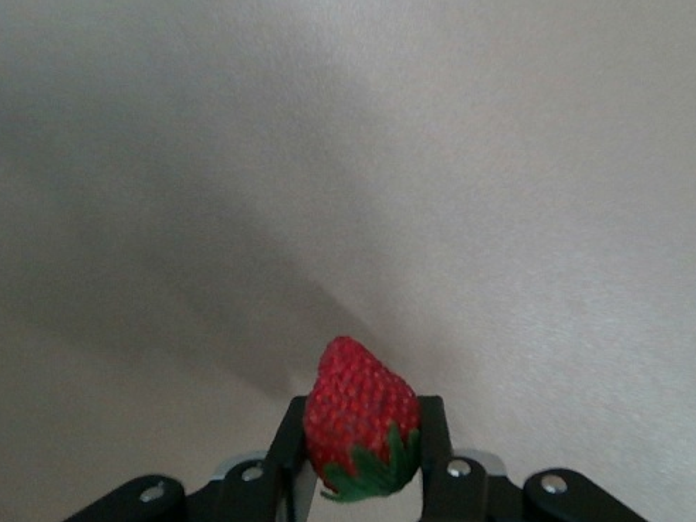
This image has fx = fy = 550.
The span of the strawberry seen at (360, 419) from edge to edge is 2.9 centimeters.
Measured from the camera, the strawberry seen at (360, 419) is 13.1 centimeters away.
